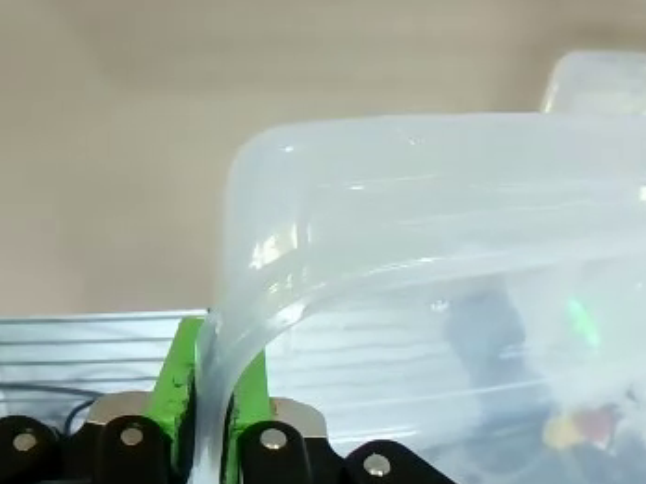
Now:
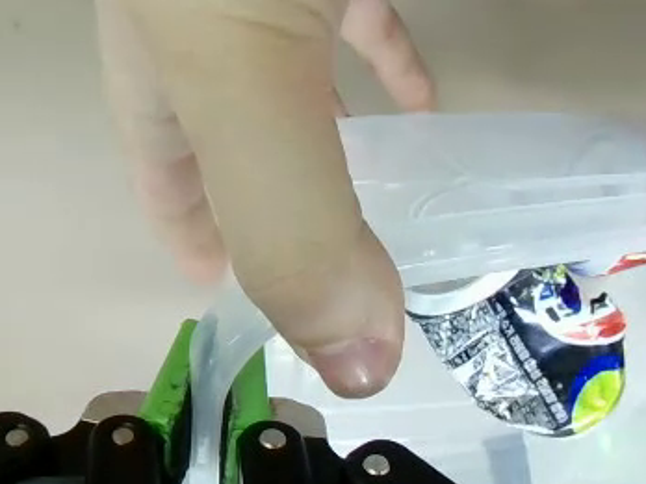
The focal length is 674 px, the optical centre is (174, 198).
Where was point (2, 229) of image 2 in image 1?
out of view
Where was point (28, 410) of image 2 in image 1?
out of view
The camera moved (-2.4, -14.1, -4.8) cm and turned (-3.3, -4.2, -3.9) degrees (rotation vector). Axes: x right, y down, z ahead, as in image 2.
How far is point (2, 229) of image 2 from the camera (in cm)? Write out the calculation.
Match in image 1: out of view, so can't triangulate
Estimated depth ≈ 36.7 cm
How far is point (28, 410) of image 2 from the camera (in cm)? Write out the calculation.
Match in image 1: out of view, so can't triangulate
Estimated depth ≈ 47.8 cm
